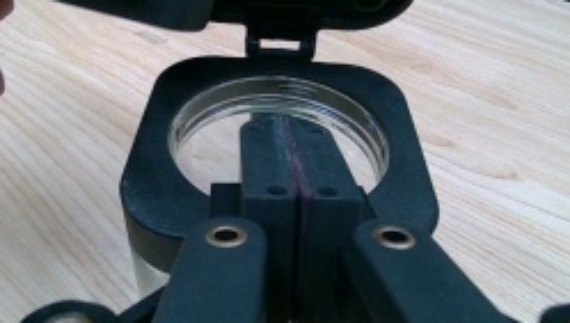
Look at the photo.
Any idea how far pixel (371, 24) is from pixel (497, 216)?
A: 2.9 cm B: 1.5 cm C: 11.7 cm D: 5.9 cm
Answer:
C: 11.7 cm
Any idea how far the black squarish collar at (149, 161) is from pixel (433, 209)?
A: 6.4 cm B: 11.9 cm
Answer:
A: 6.4 cm
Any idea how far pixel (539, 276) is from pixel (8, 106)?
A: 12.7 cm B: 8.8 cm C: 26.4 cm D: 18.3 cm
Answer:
C: 26.4 cm
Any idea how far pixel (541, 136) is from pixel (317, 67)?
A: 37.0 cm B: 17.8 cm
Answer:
B: 17.8 cm
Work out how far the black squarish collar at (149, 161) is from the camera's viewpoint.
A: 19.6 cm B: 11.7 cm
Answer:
B: 11.7 cm
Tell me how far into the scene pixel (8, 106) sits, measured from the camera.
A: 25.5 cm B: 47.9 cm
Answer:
A: 25.5 cm
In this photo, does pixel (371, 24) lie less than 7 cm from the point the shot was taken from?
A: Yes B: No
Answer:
B: No
